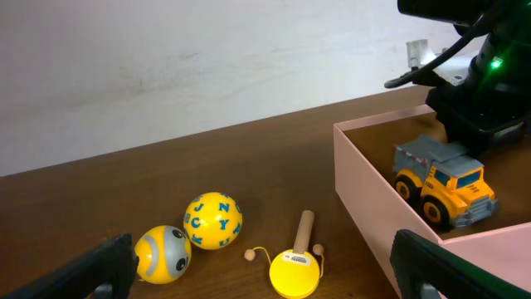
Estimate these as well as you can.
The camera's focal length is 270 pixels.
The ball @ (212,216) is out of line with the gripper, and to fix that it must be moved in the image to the right.
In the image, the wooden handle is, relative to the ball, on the right.
